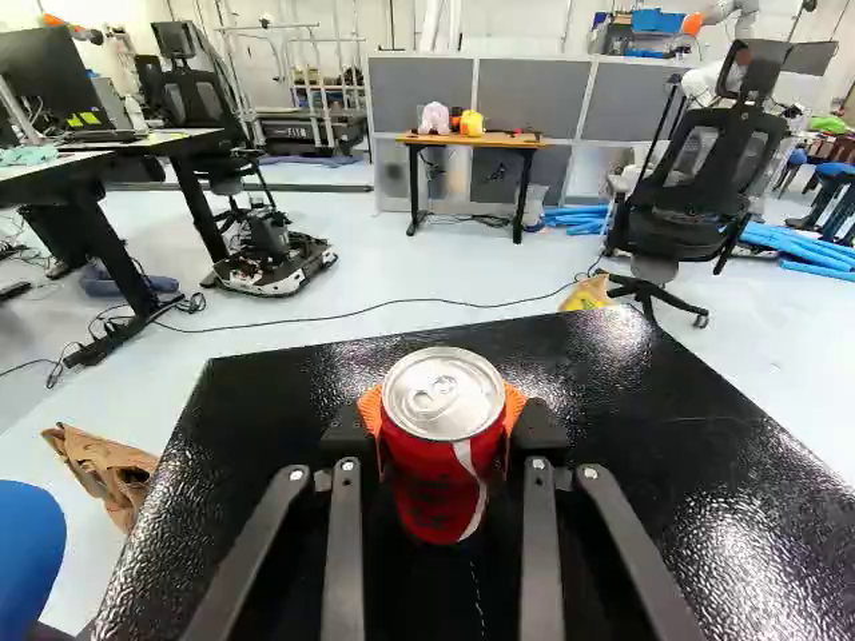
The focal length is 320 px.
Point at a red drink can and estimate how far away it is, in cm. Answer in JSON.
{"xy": [444, 393], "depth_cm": 14.3}
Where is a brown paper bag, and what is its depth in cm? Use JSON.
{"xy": [114, 470], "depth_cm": 72.5}
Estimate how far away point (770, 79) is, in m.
1.009
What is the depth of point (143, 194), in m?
3.425
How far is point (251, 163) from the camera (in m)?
2.245
